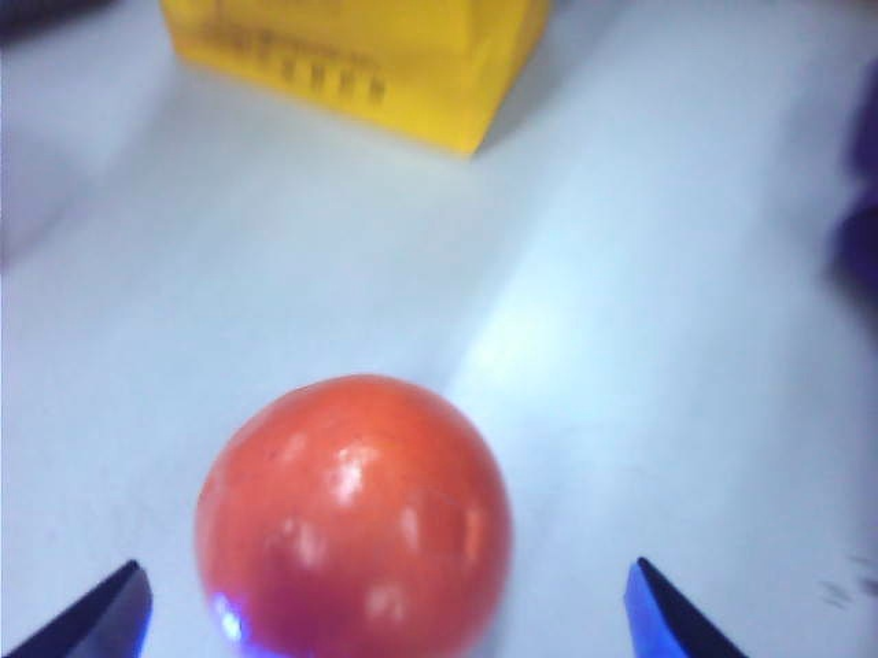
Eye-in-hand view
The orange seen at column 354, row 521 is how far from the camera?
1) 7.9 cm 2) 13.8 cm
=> 2)
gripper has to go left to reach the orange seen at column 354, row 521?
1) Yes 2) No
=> 1)
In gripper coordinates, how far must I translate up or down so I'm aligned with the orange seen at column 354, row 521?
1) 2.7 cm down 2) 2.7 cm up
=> 1)
